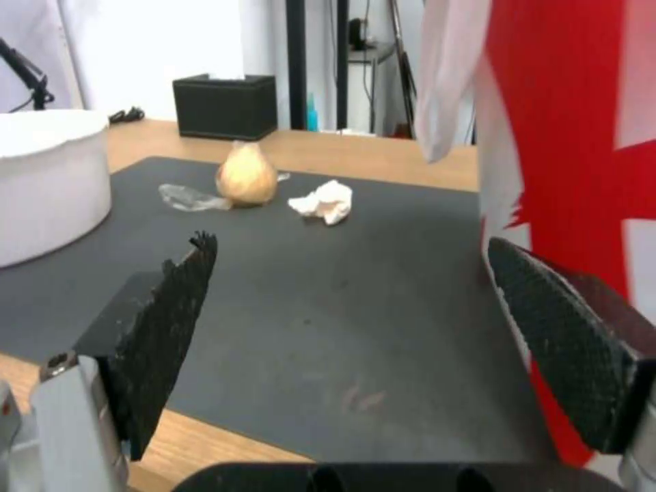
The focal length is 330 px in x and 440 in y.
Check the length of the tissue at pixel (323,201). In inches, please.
2.8
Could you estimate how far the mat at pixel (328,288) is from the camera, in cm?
34.1
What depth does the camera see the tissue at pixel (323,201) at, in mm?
428
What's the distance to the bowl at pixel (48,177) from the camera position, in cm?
35.1
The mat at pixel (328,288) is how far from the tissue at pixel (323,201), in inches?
4.5
